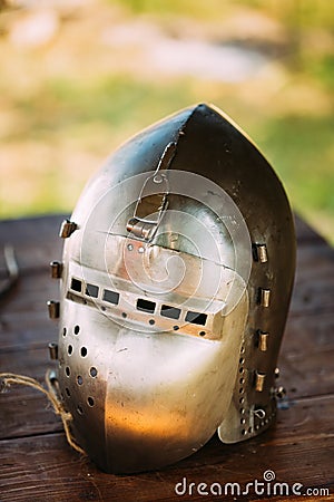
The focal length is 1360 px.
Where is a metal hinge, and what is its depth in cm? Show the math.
Location: (153, 200)
Edge pixels: (139, 238), (173, 142)
Size in the image = sqrt((173 - 139)^2 + (238 - 142)^2) = 102 px
Physical size: about 8.6 cm
Depth = focal length * physical size / size in the image = 1360 * 8.6 / 102 = 114.7 cm
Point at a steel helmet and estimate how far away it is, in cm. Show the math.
Location: (173, 295)
Edge pixels: (143, 469), (209, 107)
Size in the image = sqrt((209 - 143)^2 + (469 - 107)^2) = 368 px
Physical size: about 31.7 cm
Depth = focal length * physical size / size in the image = 1360 * 31.7 / 368 = 117.2 cm
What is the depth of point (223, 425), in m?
1.228
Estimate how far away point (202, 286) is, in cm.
115.3
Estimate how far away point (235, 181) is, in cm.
119.2
